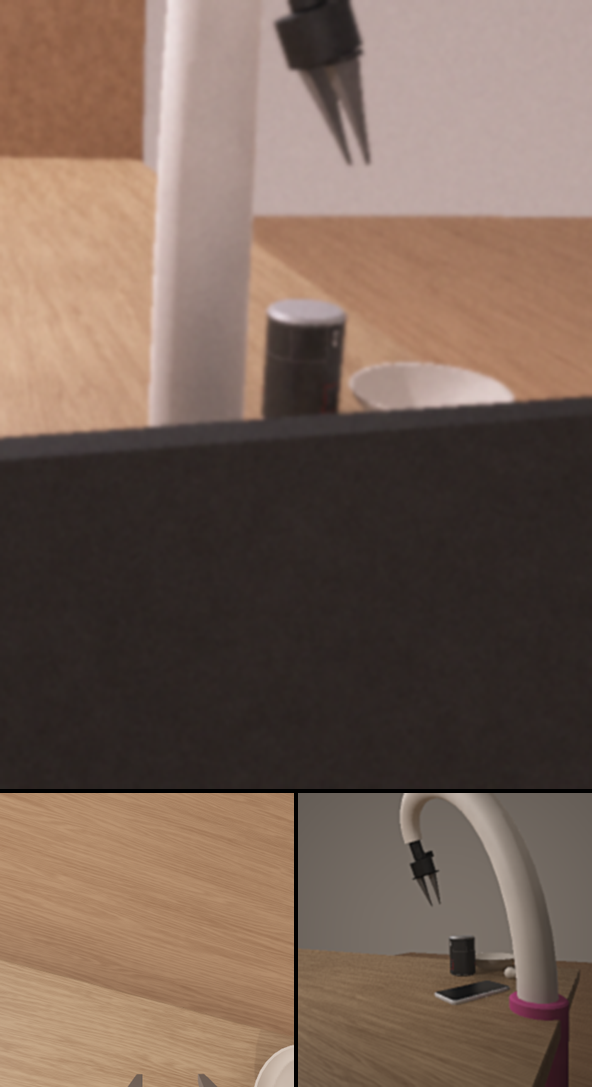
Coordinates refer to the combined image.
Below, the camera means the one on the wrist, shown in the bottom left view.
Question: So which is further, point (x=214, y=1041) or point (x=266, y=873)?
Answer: point (x=266, y=873)

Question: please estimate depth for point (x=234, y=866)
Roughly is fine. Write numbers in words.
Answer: one hundred thirty-eight centimetres

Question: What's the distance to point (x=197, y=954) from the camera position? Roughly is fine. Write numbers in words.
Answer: one hundred eighteen centimetres

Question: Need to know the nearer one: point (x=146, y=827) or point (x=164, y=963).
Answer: point (x=164, y=963)

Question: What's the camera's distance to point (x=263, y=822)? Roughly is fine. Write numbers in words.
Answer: one hundred fifty-one centimetres

